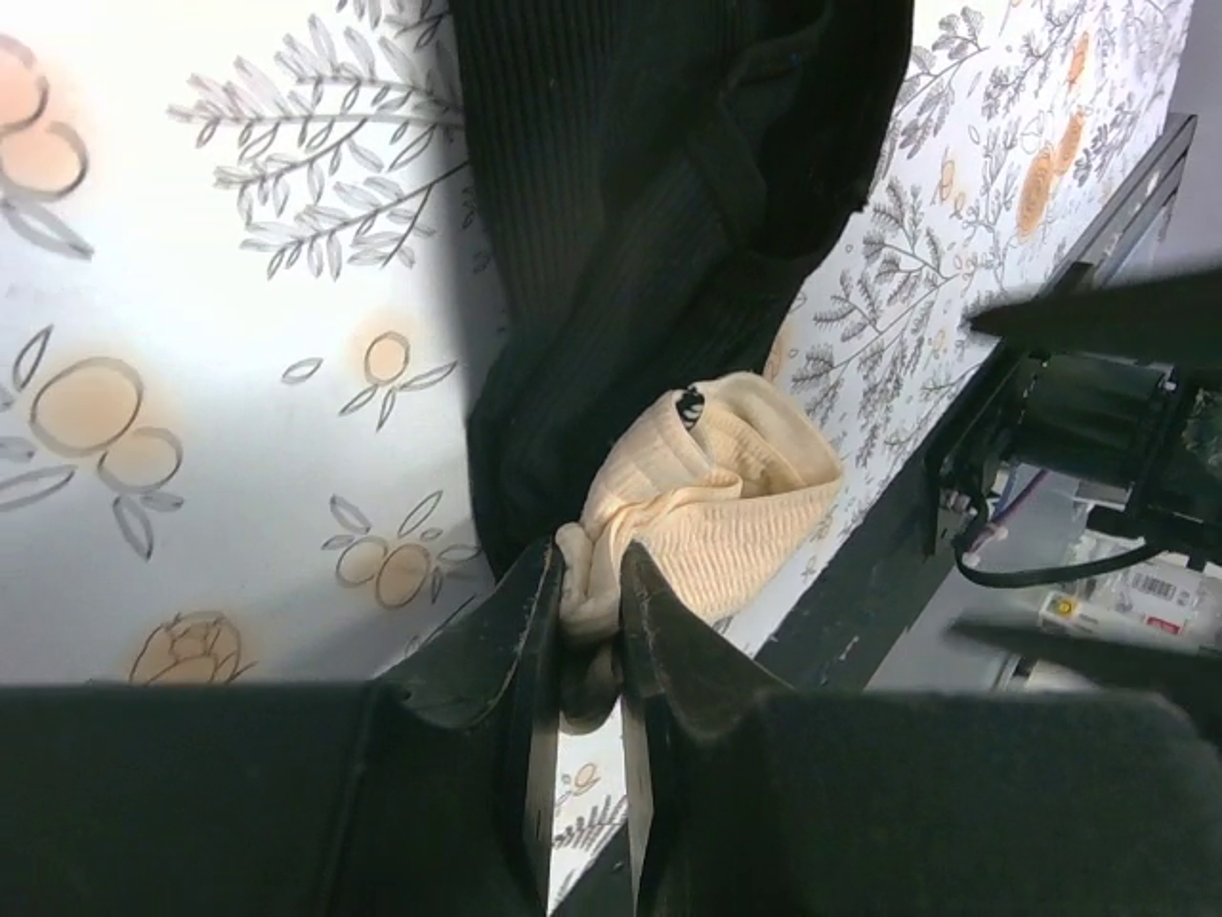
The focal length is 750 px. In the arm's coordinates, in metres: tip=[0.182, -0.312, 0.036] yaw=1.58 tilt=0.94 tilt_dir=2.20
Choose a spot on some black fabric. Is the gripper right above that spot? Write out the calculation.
Black fabric: at (676, 151)
Going straight down, the gripper lands at: (526, 527)
Offset right in the picture ≈ 0.024 m
Offset up in the picture ≈ 0.075 m
Picture right, in the arm's axes = (cos(yaw), sin(yaw)) = (cos(1.58), sin(1.58)) = (-0.009, 1.000)
Picture up, in the arm's axes = (-sin(yaw), cos(yaw)) = (-1.000, -0.009)
Move = offset right * picture right + offset up * picture up = 0.024 * (-0.009, 1.000) + 0.075 * (-1.000, -0.009) = (-0.075, 0.023) m
New position = tip + move = (0.182, -0.312) + (-0.075, 0.023) = (0.107, -0.289) m
Length of the move = sqrt((-0.075)^2 + 0.023^2) = 0.078 m
Lined up (within 0.02 m)? 0.078 >= 0.02, so no
